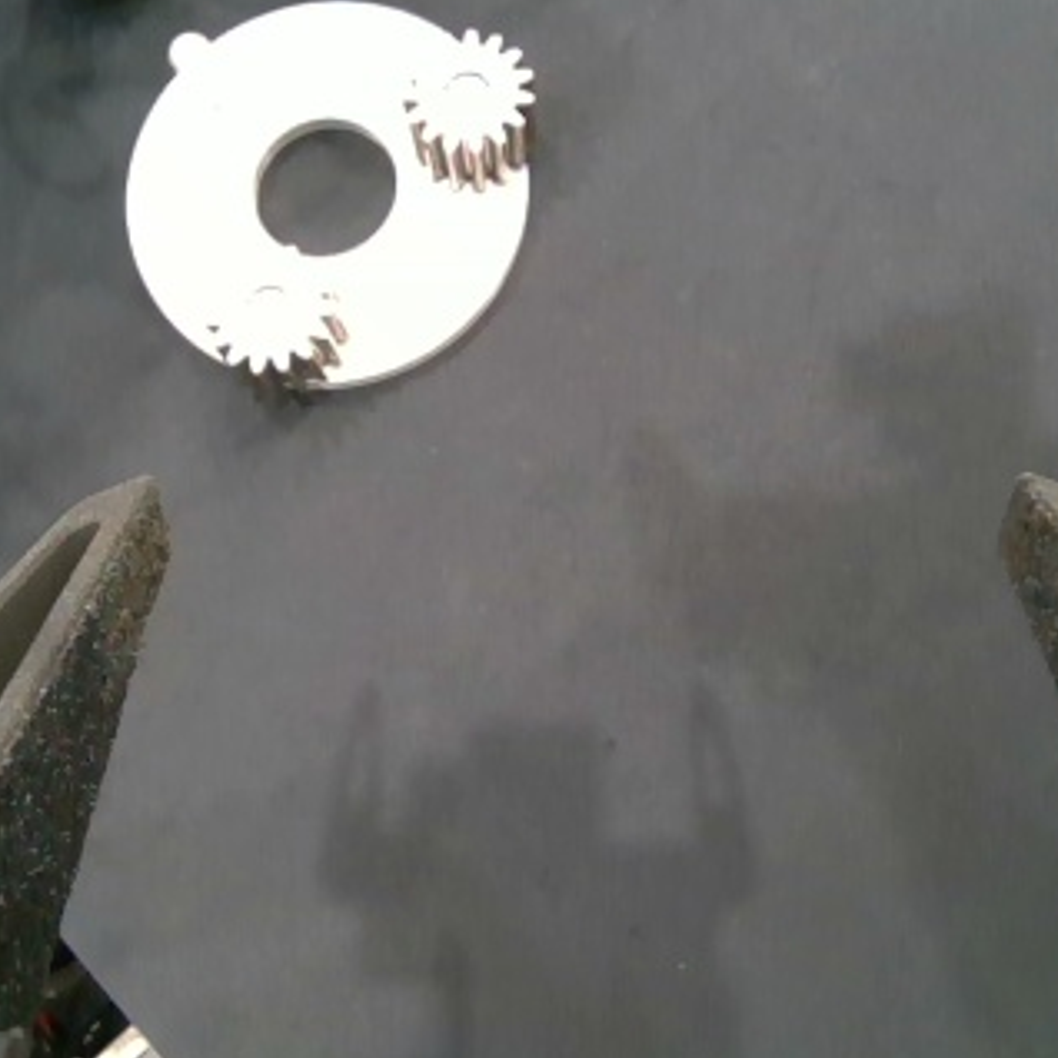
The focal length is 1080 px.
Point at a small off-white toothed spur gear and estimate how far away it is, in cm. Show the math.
Location: (474, 98)
Endpoints: (461, 186), (478, 30)
Apparent size = √((478 - 461)² + (186 - 30)²) = 157 px
True size ≈ 4.9 cm
Depth = focal length · true size / apparent size = 1080 · 4.9 / 157 = 33.7 cm
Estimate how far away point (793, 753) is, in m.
0.336
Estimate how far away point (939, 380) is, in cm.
34.8
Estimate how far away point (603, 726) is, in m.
0.341
